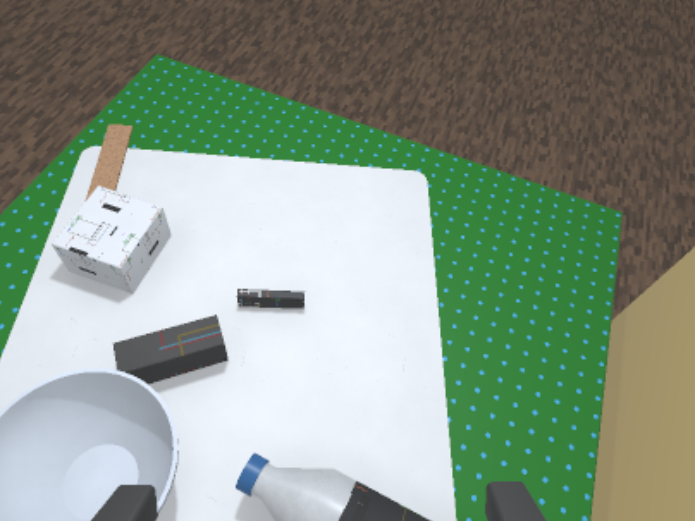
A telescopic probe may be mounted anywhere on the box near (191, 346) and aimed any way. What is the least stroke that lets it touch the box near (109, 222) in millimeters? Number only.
69

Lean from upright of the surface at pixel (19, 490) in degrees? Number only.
37

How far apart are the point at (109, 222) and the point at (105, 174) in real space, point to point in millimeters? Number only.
120

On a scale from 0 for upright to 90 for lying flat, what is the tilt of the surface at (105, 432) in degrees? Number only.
45

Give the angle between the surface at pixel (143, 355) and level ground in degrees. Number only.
1

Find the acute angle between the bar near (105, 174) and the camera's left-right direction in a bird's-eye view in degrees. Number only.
89

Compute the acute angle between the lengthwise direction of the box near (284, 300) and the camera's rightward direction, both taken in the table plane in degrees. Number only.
0

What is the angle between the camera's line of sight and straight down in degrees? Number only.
33

